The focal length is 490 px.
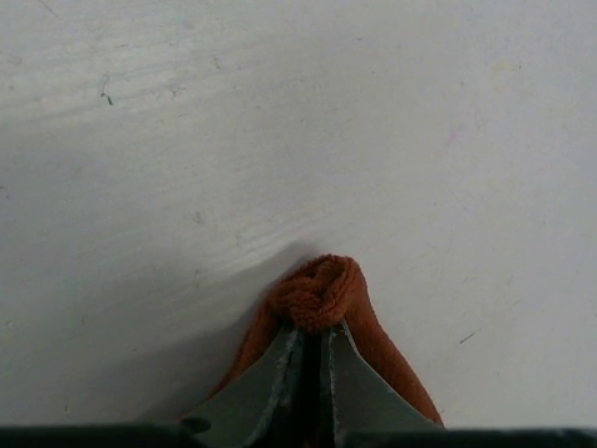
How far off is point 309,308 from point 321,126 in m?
0.058

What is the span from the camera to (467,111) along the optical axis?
0.184 m

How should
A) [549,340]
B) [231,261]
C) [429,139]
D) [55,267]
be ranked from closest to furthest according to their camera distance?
1. [55,267]
2. [231,261]
3. [429,139]
4. [549,340]

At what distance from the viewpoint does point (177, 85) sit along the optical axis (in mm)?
133

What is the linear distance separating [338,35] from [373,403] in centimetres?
11.6

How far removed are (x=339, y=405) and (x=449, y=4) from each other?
0.501ft

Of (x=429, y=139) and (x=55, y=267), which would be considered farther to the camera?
(x=429, y=139)

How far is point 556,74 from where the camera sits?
0.681ft

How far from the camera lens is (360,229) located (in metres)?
0.165

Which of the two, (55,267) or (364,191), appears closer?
(55,267)

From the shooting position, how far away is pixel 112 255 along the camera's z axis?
12.9 centimetres

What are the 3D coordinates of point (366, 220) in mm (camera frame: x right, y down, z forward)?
(23, -1, 166)

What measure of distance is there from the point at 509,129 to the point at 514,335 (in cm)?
9.1

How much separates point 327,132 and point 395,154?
0.093 ft

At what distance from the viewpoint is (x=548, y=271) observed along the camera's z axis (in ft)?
0.716

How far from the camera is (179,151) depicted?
13.5 cm

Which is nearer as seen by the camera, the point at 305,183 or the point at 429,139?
the point at 305,183

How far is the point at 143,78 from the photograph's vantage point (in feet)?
0.423

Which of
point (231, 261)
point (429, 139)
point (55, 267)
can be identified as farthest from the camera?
point (429, 139)

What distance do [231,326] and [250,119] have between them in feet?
0.199

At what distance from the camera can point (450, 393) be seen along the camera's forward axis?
0.194 m

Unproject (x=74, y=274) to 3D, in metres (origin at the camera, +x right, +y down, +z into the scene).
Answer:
(-0.055, 0.012, 0.125)

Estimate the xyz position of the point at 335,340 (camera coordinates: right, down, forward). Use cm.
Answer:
(0.9, 2.8, 11.6)
